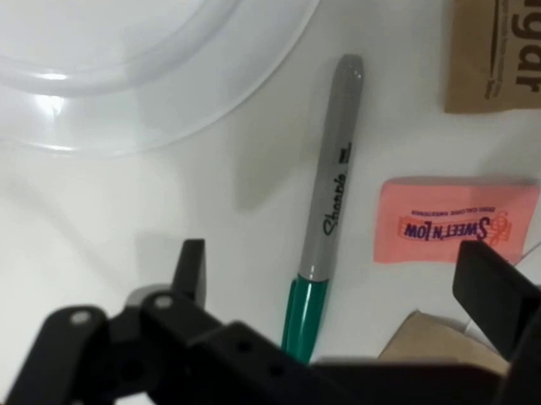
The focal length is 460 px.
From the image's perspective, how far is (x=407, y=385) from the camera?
9.1cm

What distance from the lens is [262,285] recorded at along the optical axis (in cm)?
19.9

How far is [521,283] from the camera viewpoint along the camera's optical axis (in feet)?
0.433

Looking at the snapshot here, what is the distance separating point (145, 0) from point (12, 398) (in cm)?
12.8

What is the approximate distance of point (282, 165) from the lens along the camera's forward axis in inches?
7.16

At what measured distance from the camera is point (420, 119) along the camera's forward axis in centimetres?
18.0

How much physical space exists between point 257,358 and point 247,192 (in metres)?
0.102

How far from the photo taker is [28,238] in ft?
0.596

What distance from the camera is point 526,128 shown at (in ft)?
0.606

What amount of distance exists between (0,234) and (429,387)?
0.544 feet

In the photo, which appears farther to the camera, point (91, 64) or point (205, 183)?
point (205, 183)

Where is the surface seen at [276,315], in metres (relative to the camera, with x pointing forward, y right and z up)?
(0.204, 0.002, -0.050)

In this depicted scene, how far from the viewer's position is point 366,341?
212 millimetres

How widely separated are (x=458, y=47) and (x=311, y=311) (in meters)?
0.116

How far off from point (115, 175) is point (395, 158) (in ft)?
0.358

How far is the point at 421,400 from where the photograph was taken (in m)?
0.087

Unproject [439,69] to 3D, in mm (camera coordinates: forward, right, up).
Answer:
(175, 62, 49)

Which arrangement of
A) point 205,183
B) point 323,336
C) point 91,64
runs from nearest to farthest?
point 91,64, point 205,183, point 323,336

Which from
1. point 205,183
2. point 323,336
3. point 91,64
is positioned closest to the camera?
point 91,64

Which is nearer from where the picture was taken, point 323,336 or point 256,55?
point 256,55

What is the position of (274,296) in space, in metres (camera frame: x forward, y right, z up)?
(0.201, 0.002, -0.041)

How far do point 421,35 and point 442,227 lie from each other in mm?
76

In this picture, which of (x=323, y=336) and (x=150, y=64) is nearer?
(x=150, y=64)
